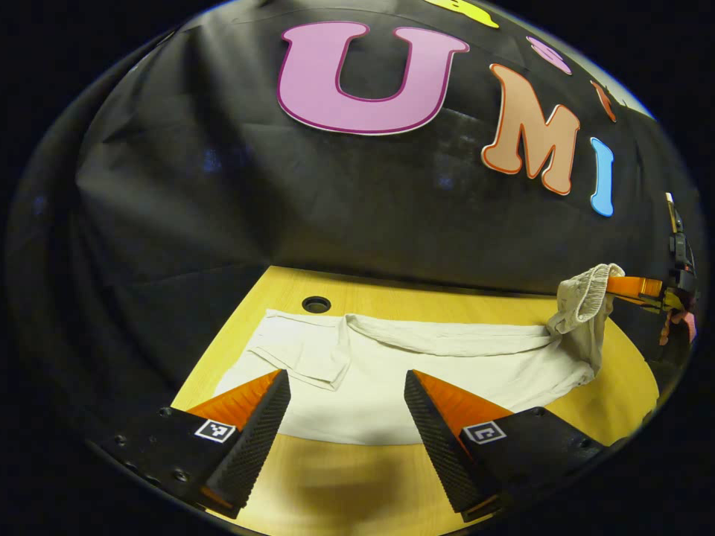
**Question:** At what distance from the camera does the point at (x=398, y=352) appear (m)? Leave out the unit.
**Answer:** 0.326

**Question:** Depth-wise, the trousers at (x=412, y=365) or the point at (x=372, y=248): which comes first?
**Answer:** trousers at (x=412, y=365)

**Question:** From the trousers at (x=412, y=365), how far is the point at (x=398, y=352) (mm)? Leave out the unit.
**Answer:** 32

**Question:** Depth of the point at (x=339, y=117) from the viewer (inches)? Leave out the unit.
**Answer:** 11.9

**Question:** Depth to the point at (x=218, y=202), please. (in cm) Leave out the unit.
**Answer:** 38.9

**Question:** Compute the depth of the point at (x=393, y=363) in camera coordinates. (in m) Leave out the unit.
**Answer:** 0.306

